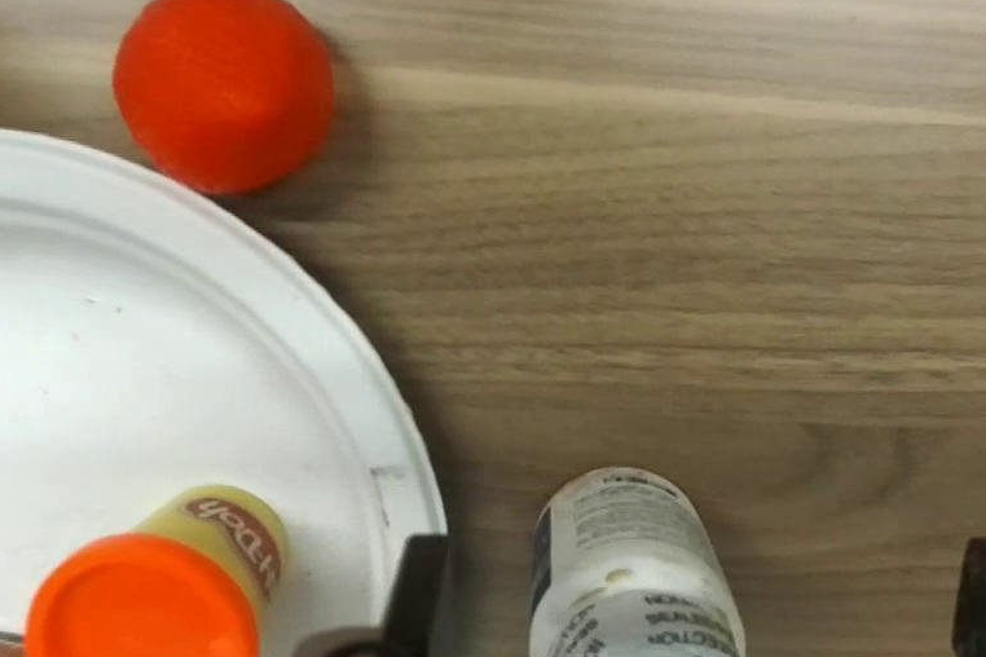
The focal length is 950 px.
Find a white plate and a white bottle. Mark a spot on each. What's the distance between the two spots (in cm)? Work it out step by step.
White plate: at (22, 356), depth ≈ 24.8 cm
White bottle: at (633, 542), depth ≈ 20.3 cm
Offset in the image plane ≈ 16.1 cm
Depth offset = 24.8 - 20.3 = 4.5 cm
Straight-line distance = sqrt(offset in the image plane^2 + depth offset^2) = sqrt(16.1^2 + 4.5^2) = 16.7 cm
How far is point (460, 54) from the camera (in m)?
0.23
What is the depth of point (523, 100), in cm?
22.9
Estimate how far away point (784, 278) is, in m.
0.24
